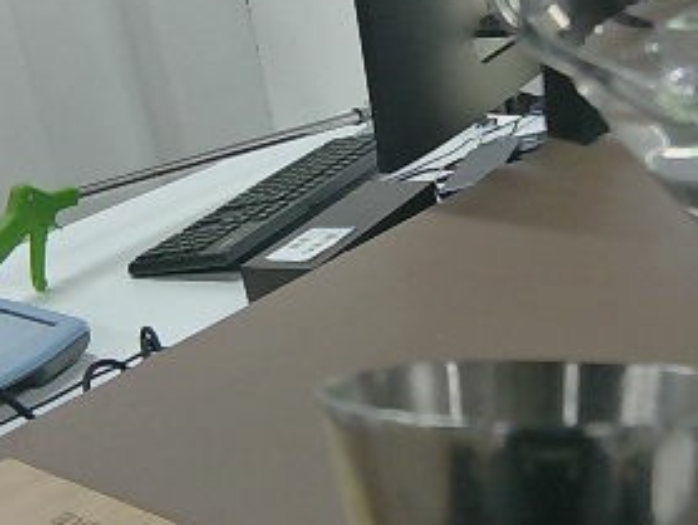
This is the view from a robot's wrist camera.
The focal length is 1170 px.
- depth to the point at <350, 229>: 43.4 in
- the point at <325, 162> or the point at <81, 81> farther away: the point at <81, 81>
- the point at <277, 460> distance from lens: 24.9 in
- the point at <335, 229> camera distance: 43.8 in
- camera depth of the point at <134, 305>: 47.2 in
